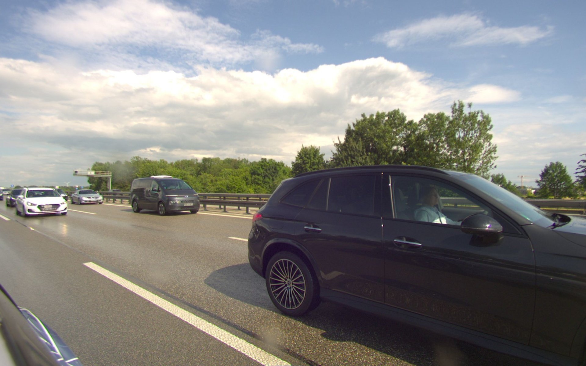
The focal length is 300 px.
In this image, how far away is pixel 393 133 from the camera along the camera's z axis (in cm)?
4323

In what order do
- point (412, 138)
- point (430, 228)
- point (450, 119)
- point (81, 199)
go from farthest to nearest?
point (412, 138) > point (450, 119) > point (81, 199) > point (430, 228)

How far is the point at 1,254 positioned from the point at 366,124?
38.1 meters

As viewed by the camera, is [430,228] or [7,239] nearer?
[430,228]

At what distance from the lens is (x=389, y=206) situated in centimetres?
379

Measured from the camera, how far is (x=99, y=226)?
11.7 meters

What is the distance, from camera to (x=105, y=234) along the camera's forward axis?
9.44 meters

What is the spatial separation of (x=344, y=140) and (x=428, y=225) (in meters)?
41.5

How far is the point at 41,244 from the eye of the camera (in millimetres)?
8092

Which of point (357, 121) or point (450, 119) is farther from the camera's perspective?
point (357, 121)

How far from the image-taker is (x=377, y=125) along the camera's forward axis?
133ft

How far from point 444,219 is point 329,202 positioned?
1.41m

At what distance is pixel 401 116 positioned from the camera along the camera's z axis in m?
39.9

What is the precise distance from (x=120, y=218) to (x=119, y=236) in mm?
6157

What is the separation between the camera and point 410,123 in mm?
39027

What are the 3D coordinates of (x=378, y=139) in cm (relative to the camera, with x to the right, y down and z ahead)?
(1210, -548, 4066)

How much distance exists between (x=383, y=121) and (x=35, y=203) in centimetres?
3816

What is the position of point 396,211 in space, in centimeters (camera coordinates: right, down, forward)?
(131, 34, 369)

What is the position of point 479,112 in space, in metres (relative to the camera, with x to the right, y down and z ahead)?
(19.71, -7.01, 31.36)

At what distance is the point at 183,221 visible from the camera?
1279cm

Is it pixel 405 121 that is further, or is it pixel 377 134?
pixel 377 134

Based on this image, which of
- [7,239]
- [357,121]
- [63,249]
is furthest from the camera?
[357,121]

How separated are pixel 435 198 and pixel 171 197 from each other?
49.0 ft
